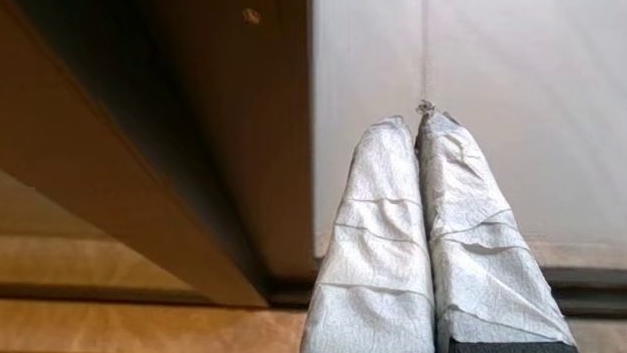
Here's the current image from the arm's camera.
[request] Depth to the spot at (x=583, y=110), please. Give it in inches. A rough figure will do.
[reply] 52 in
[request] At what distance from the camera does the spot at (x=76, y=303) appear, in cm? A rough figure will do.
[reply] 118 cm
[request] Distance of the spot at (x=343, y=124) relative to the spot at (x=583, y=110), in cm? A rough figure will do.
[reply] 50 cm
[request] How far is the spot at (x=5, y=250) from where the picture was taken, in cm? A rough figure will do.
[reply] 121 cm
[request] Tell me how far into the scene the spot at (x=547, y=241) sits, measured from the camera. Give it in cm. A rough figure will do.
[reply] 124 cm
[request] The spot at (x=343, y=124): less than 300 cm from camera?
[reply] yes
